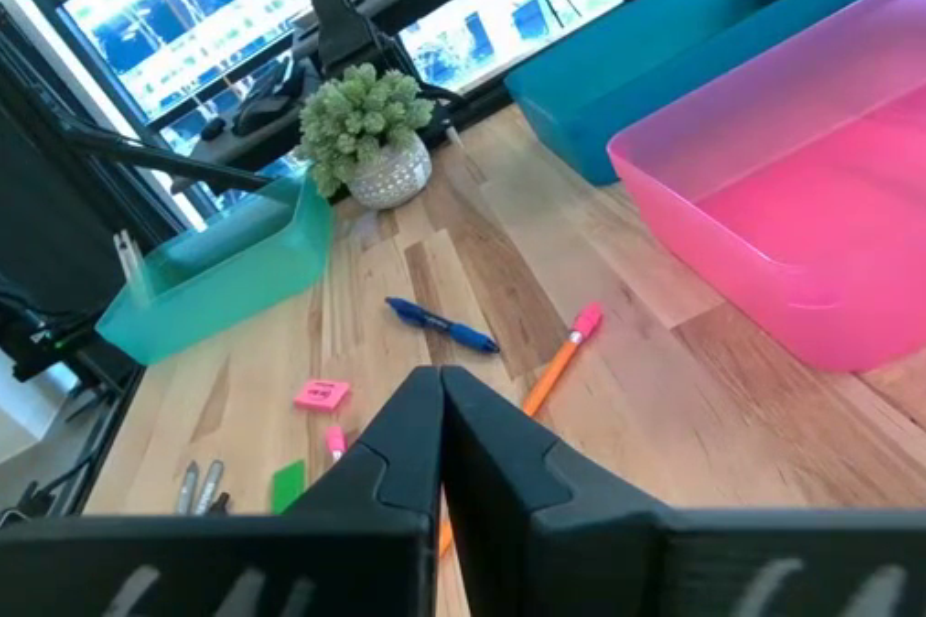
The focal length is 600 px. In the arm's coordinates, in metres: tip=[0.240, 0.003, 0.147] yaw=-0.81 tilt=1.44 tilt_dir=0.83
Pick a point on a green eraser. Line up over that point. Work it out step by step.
Green eraser: pixel (290, 478)
Where the gripper would land: below the picture
Offset right in the picture ≈ -0.170 m
Offset up in the picture ≈ 0.184 m
Picture right, in the arm's axes = (cos(yaw), sin(yaw)) = (cos(-0.81), sin(-0.81)) = (0.689, -0.724)
Picture up, in the arm's axes = (-sin(yaw), cos(yaw)) = (0.724, 0.689)
Move = offset right × picture right + offset up × picture up = -0.170 × (0.689, -0.724) + 0.184 × (0.724, 0.689) = (0.016, 0.250) m
New position = tip + move = (0.240, 0.003) + (0.016, 0.250) = (0.256, 0.253) m
Distance to move = √(0.016² + 0.250²) = 0.251 m
Already lined up (within 0.02 m)? 0.251 ≥ 0.02, so no
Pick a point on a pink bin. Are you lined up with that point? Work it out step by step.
Pink bin: pixel (789, 171)
Where the gripper would land: below the picture
Offset right in the picture ≈ 0.184 m
Offset up in the picture ≈ 0.266 m
Picture right, in the arm's axes = (cos(yaw), sin(yaw)) = (cos(-0.81), sin(-0.81)) = (0.689, -0.724)
Picture up, in the arm's axes = (-sin(yaw), cos(yaw)) = (0.724, 0.689)
Move = offset right × picture right + offset up × picture up = 0.184 × (0.689, -0.724) + 0.266 × (0.724, 0.689) = (0.319, 0.050) m
New position = tip + move = (0.240, 0.003) + (0.319, 0.050) = (0.559, 0.053) m
Distance to move = √(0.319² + 0.050²) = 0.323 m
Lined up (within 0.02 m)? 0.323 ≥ 0.02, so no
